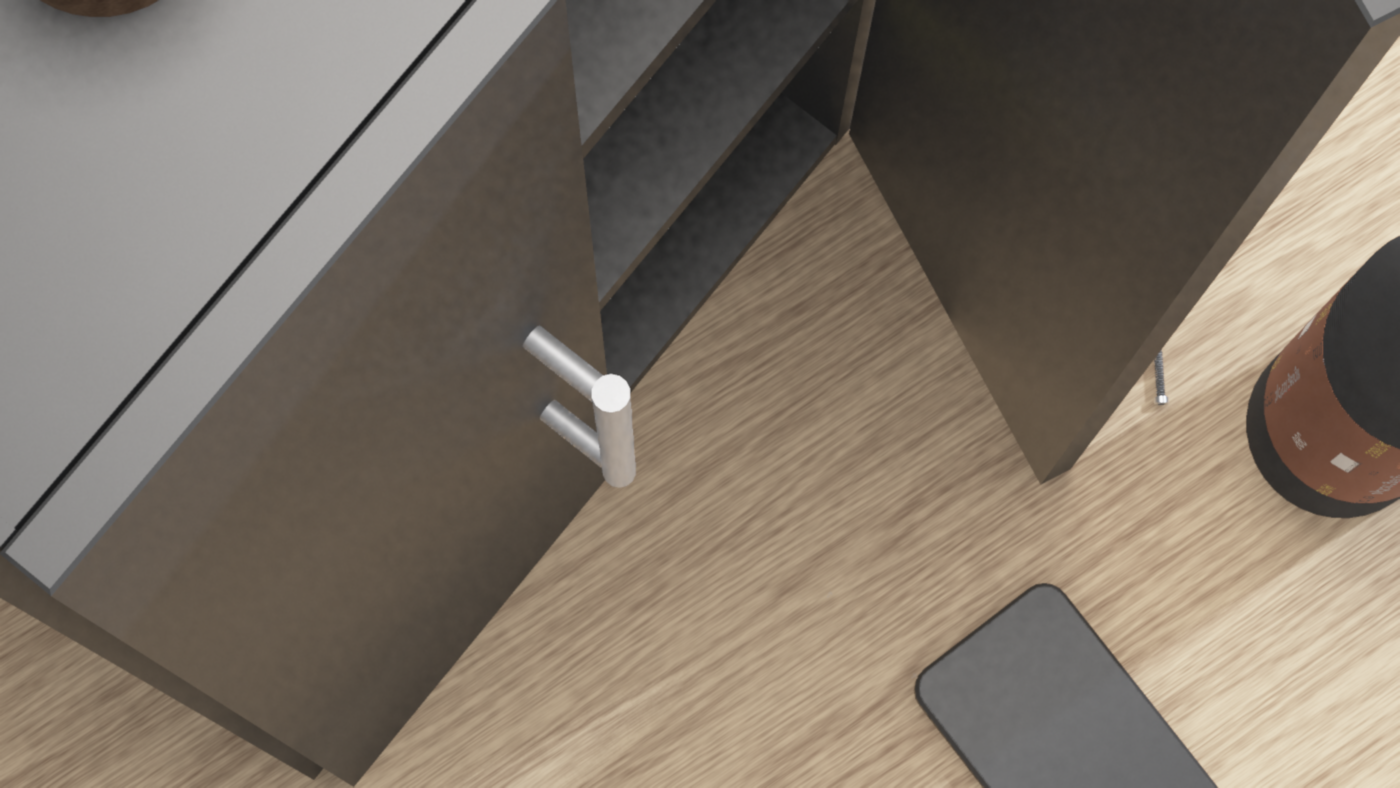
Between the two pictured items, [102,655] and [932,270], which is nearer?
[102,655]

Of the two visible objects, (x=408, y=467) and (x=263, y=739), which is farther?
(x=263, y=739)

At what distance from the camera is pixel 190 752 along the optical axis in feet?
3.977

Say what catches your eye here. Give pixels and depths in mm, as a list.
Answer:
- bolt [1160,381]: 1239 mm

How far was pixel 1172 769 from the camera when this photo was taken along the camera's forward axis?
3.956 ft

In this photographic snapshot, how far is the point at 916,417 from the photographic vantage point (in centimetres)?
124.1

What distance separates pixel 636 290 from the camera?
4.055 feet

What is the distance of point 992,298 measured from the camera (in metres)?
1.147

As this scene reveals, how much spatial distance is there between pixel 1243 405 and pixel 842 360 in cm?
16.5

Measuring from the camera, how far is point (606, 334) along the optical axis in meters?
1.232

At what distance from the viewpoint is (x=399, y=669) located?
43.28 inches

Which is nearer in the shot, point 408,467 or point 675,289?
point 408,467

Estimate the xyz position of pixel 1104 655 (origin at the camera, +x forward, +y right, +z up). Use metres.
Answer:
(1.214, 0.162, -0.104)

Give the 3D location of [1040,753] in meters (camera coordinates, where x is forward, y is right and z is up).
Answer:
(1.206, 0.135, -0.143)

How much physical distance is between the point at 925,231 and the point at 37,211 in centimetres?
61.5

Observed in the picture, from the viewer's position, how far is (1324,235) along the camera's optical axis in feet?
4.123

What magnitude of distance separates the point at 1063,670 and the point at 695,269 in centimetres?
21.9

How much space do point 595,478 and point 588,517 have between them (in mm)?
33
